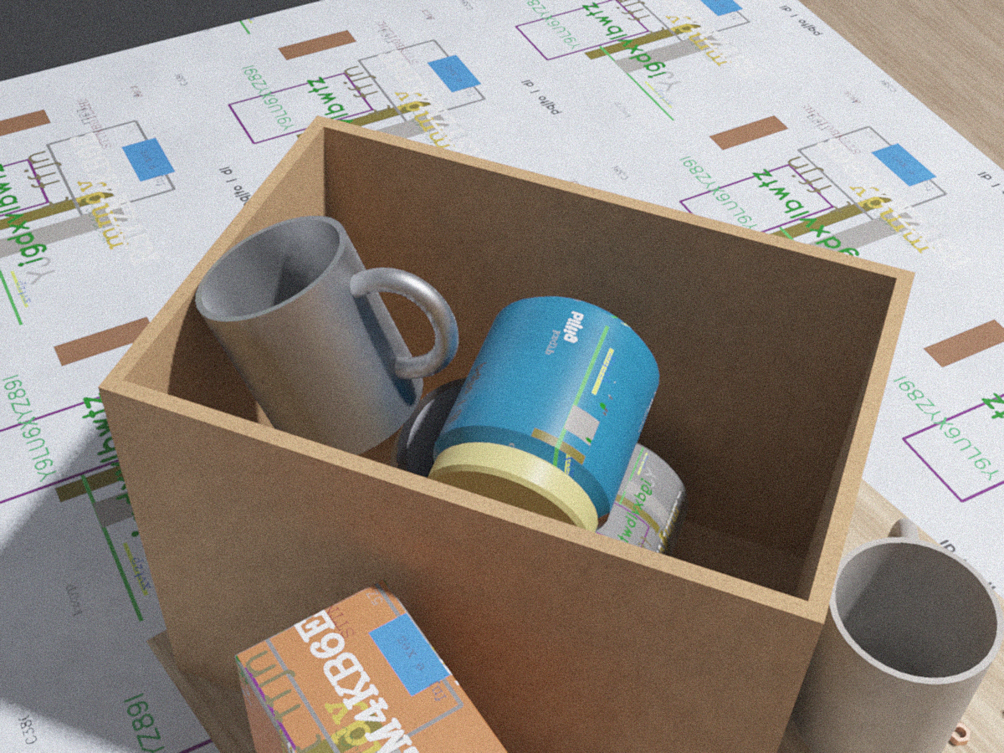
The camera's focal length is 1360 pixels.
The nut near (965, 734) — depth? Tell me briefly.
Relative to the camera, the nut near (965, 734) sits at a depth of 698mm.

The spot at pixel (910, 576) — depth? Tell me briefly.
Relative to the camera, the spot at pixel (910, 576) sits at a depth of 681mm.

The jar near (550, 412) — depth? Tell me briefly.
Relative to the camera, the jar near (550, 412) sits at a depth of 572mm.

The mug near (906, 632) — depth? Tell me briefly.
Relative to the camera, the mug near (906, 632) sits at a depth of 711mm.

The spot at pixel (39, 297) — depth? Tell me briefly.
Relative to the camera, the spot at pixel (39, 297) sits at a depth of 903mm.

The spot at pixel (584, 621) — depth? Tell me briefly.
Relative to the camera, the spot at pixel (584, 621) sits at a depth of 542mm.

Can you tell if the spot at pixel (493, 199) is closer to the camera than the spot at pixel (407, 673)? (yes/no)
no

